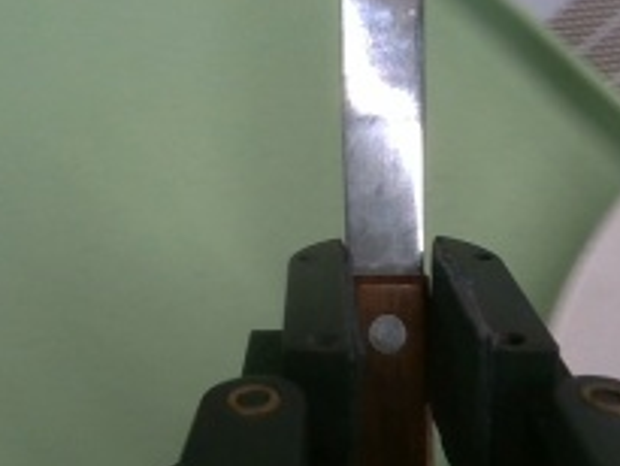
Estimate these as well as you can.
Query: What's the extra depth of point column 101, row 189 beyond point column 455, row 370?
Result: About 109mm further away.
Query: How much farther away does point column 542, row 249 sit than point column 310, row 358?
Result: 99mm farther.
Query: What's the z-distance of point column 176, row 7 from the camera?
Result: The depth is 200mm.
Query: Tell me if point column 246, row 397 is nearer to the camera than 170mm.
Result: yes
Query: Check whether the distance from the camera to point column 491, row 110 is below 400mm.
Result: yes
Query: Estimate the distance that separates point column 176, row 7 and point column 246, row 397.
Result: Straight line: 159mm.
